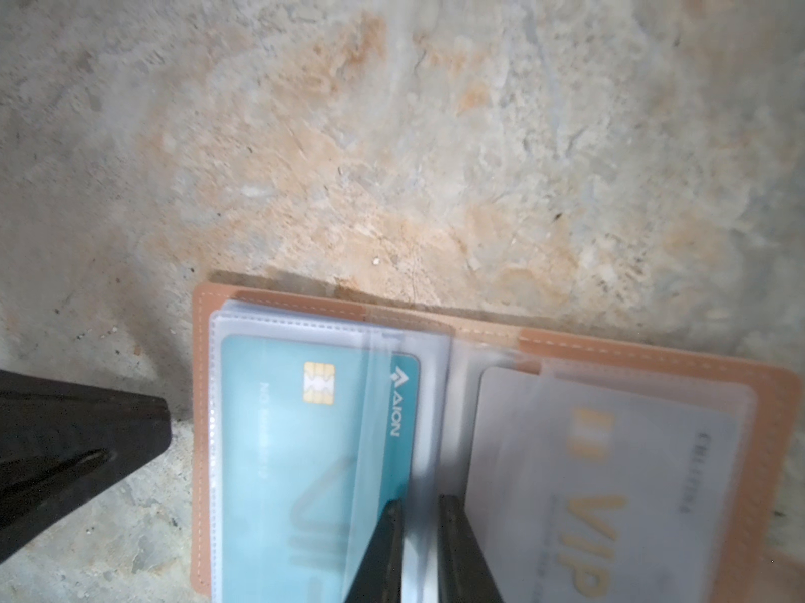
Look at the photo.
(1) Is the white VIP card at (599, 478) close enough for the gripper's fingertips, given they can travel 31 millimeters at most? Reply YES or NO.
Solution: NO
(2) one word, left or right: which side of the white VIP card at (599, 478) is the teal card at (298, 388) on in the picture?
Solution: left
